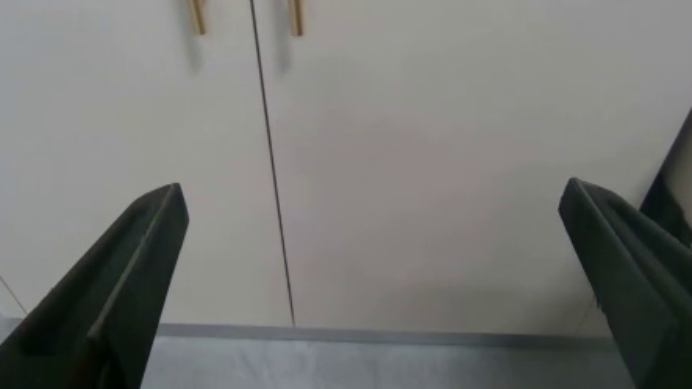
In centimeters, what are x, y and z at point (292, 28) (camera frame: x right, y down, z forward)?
(-3.9, -12.3, 38.3)

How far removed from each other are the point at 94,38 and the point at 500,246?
0.420 m

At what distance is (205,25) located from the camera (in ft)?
1.282

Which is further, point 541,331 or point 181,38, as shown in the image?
point 541,331

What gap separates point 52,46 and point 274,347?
1.560 ft

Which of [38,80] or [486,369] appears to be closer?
[38,80]

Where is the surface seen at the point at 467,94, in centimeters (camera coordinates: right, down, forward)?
(10.0, -8.1, 42.0)

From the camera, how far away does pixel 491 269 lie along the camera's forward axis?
1.810 feet

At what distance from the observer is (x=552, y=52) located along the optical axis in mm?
395

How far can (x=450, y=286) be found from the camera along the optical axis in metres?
0.572

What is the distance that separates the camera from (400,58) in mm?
402

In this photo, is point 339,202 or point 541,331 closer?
point 339,202

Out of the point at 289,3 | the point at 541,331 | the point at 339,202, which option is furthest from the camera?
the point at 541,331

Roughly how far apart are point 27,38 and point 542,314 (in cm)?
59.1

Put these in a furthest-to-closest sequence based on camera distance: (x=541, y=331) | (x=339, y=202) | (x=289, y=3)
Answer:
(x=541, y=331)
(x=339, y=202)
(x=289, y=3)

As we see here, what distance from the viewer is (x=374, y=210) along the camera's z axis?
19.74 inches

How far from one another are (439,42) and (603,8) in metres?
0.118

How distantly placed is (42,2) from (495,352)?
66.2cm

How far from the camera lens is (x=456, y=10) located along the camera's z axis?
1.238 feet

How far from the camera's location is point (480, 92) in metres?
0.418

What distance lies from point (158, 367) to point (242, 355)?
0.389 feet

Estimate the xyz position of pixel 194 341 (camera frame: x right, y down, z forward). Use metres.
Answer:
(-0.220, 0.214, 0.725)

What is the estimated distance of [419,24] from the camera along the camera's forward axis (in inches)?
15.14
